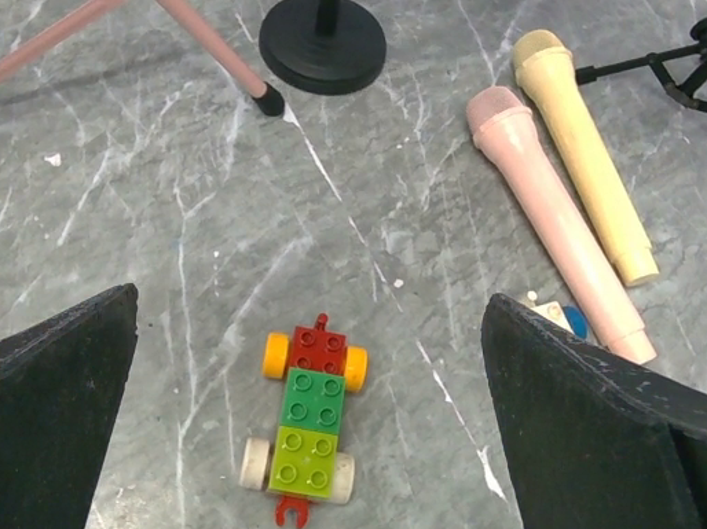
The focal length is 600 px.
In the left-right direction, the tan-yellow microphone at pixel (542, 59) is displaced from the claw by 18 cm right.
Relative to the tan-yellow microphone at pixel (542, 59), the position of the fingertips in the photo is lower.
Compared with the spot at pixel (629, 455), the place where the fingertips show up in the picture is higher.
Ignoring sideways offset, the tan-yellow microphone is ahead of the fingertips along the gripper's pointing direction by 35 cm.
